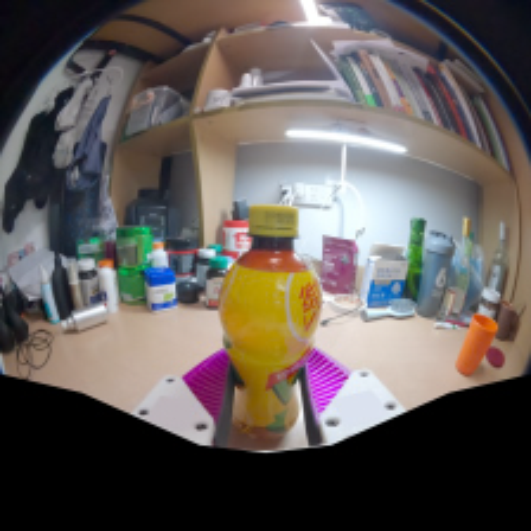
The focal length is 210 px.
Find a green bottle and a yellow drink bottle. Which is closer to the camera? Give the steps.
Green bottle: pixel (416, 247), depth ≈ 46.2 cm
Yellow drink bottle: pixel (269, 299), depth ≈ 8.5 cm
Depths: 8.5 < 46.2
Answer: yellow drink bottle
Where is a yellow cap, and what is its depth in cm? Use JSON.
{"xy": [264, 219], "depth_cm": 9.2}
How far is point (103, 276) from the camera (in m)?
0.327
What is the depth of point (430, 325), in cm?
36.6
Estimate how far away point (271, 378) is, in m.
0.098
